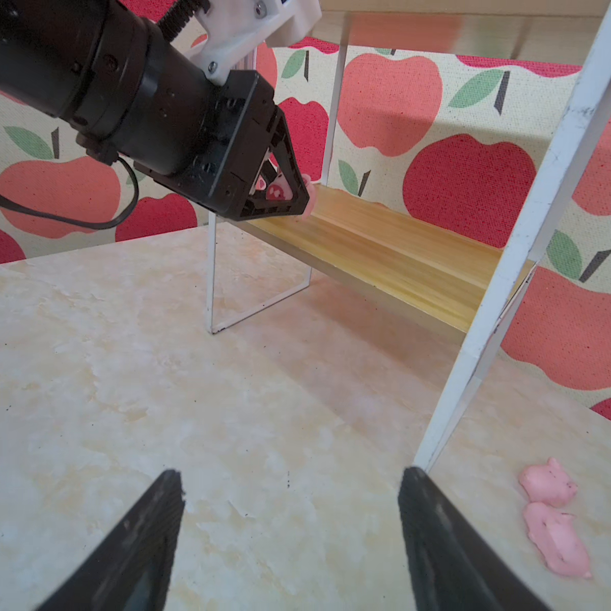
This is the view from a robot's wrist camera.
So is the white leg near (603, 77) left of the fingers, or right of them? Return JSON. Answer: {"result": "right"}
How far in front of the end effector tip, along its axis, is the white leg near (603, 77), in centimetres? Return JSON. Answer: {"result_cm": 12.6}
